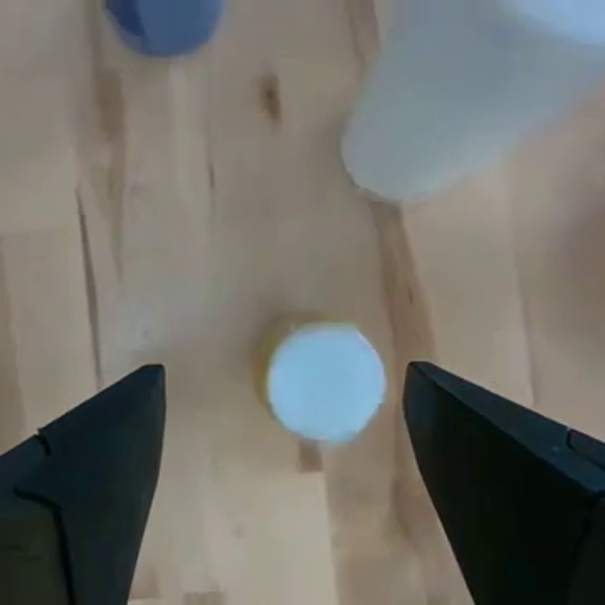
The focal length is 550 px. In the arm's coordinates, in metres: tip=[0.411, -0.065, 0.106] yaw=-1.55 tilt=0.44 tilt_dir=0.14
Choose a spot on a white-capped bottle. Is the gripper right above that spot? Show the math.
White-capped bottle: pixel (325, 382)
Where the gripper would land: (297, 386)
Error right in the picture ~ 0.007 m
Error up in the picture ~ 0.001 m
Picture right, in the arm's axes = (cos(yaw), sin(yaw)) = (cos(-1.55), sin(-1.55)) = (0.021, -1.000)
Picture up, in the arm's axes = (-sin(yaw), cos(yaw)) = (1.000, 0.021)
Move = error right * picture right + error up * picture up = 0.007 * (0.021, -1.000) + 0.001 * (1.000, 0.021) = (0.001, -0.007) m
Target = tip + move = (0.411, -0.065) + (0.001, -0.007) = (0.412, -0.072) m
Length of the move = sqrt(0.001**2 + (-0.007)**2) = 0.007 m
Lined up (within 0.02 m)? 0.007 < 0.02, so yes
